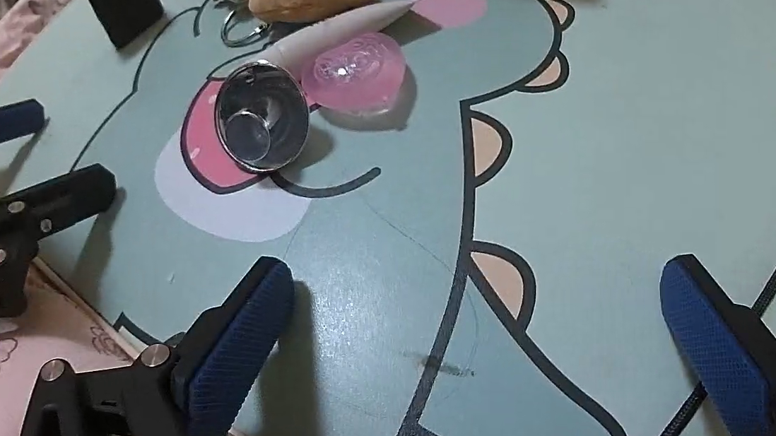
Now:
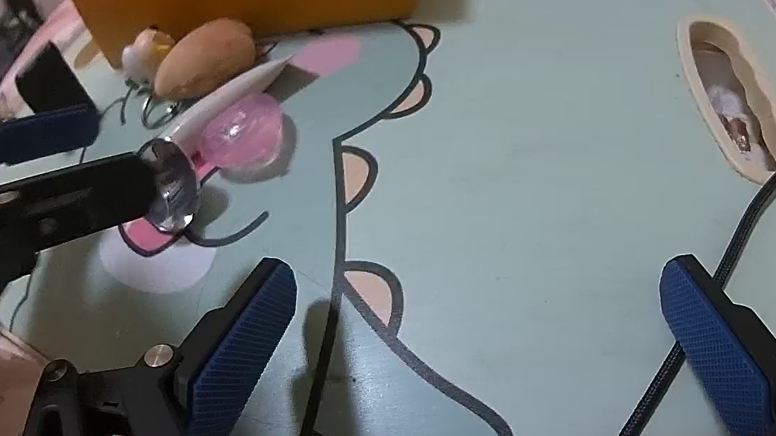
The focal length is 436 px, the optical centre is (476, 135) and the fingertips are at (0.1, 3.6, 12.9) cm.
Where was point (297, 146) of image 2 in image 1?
[417, 100]
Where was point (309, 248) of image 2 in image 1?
[428, 218]
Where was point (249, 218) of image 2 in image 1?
[356, 171]
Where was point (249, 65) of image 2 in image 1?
[364, 0]
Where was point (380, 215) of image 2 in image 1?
[514, 195]
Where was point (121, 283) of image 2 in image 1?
[184, 221]
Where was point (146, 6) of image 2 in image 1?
out of view
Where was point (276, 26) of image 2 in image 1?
out of view
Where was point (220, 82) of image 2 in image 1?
[330, 12]
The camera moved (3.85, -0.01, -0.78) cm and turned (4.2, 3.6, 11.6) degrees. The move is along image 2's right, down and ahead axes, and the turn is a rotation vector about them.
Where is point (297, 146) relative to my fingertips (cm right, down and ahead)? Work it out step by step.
Match in image 1: (417, 100)
Lens distortion: too large to triangulate
Estimated depth ≈ 16.2 cm
Right of the camera ≈ -7.0 cm
Down from the camera ≈ 0.4 cm
From the fingertips = (right, down, depth) - fingertips = (-7.0, 0.4, 16.2) - (0.1, 3.6, 12.9) = (-7.1, -3.2, 3.3) cm
Between the fingers? no
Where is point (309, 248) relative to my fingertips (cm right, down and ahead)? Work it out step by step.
Match in image 1: (428, 218)
Lens distortion: too large to triangulate
Estimated depth ≈ 13.1 cm
Right of the camera ≈ -5.4 cm
Down from the camera ≈ 3.7 cm
From the fingertips = (right, down, depth) - fingertips = (-5.4, 3.7, 13.1) - (0.1, 3.6, 12.9) = (-5.5, 0.1, 0.2) cm
Between the fingers? no
